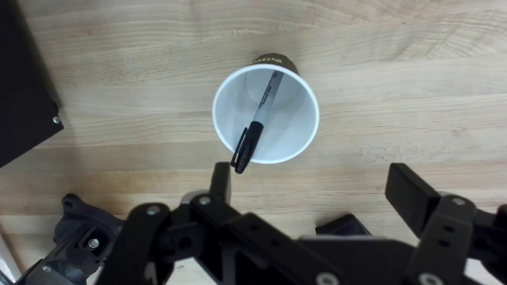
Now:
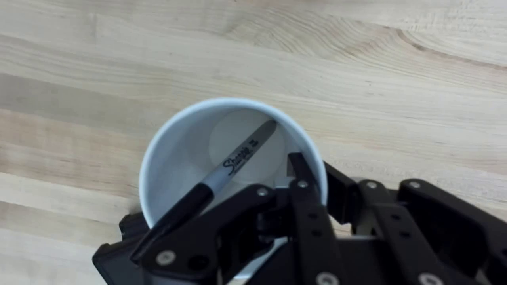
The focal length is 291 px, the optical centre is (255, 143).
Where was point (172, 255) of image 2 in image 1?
on the gripper
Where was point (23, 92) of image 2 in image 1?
[212, 152]
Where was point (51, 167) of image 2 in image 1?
[244, 203]
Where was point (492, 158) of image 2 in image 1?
out of view
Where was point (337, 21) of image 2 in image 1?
out of view
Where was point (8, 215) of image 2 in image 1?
hidden
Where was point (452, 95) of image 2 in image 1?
out of view
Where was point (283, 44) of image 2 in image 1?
[459, 50]
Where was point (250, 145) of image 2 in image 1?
moved
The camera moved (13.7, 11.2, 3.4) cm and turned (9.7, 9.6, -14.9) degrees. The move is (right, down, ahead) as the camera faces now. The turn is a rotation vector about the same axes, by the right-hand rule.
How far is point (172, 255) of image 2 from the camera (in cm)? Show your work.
In image 1: it moves with the camera, so can't triangulate
Estimated depth: about 8.6 cm
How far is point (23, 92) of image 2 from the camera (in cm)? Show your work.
In image 1: (212, 152)
Lens distortion: small
With the camera's turn undone = (212, 152) rotated by (-9.7, -9.6, 14.9) degrees = (152, 184)
Shift in x = 152 - 23 = 129 px
Pixels from centre = 152 - 255 = -103 px
Depth = (focal length * move right - pixels from centre * move ahead) / shift = (291 * 13.7 - (-103) * 3.4) / 129 = (3986.7 - (-350.2)) / 129 = 4336.9 / 129 = 33.6 cm
